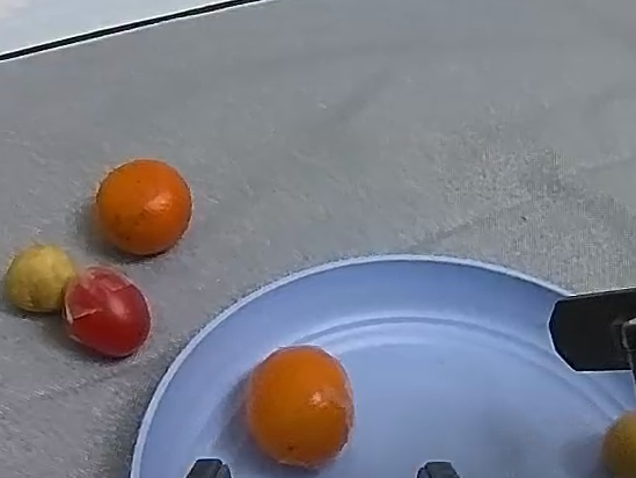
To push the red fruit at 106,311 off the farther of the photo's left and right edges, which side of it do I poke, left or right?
left

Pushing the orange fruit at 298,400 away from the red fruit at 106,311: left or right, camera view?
right

